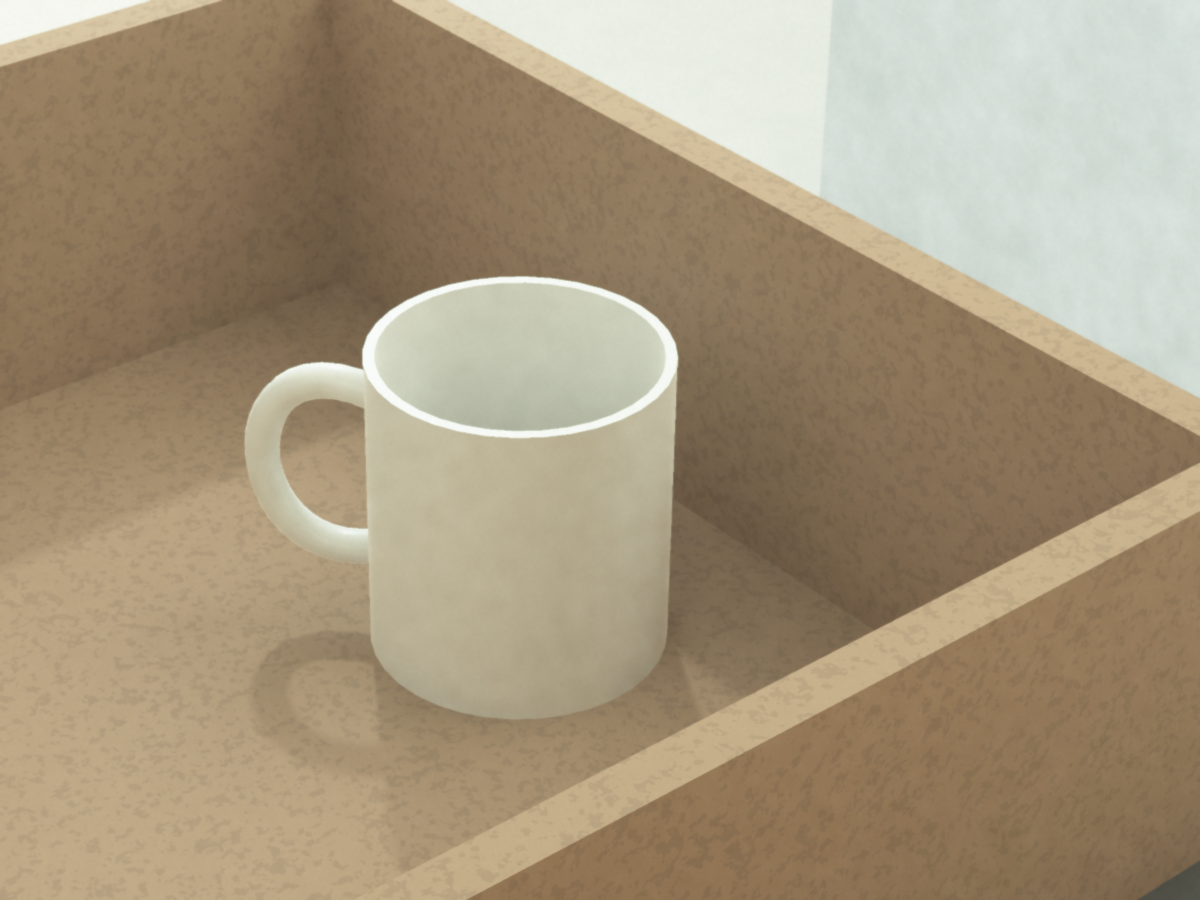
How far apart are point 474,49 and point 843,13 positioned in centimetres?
176.2

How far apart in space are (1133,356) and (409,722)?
1.710 meters

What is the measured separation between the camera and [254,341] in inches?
38.92

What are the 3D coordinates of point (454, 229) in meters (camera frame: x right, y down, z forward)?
(-0.047, -0.071, 0.957)

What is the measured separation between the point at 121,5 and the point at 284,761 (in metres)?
1.341

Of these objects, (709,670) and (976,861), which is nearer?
(976,861)

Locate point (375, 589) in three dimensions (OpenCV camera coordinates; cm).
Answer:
(-6.3, 3.9, 82.8)

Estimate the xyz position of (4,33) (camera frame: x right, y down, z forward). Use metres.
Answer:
(-0.406, -0.284, 2.016)

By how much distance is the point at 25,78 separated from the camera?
35.47 inches

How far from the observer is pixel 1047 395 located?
766 mm

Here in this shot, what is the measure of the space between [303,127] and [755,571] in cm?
22.8

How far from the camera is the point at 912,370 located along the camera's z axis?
31.66 inches

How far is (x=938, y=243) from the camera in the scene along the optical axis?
8.597 ft

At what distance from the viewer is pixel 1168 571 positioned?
70.2 cm

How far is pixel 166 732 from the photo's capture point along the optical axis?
81.0 centimetres

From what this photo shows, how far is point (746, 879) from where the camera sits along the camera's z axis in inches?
25.21

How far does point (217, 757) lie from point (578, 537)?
115 millimetres

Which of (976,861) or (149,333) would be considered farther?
(149,333)

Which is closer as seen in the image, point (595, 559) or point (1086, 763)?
point (1086, 763)

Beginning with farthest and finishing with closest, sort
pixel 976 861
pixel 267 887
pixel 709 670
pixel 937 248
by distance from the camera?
pixel 937 248
pixel 709 670
pixel 267 887
pixel 976 861

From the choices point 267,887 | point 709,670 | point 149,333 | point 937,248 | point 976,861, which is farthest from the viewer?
point 937,248

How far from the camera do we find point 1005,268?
8.373 feet

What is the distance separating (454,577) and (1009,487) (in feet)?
0.494
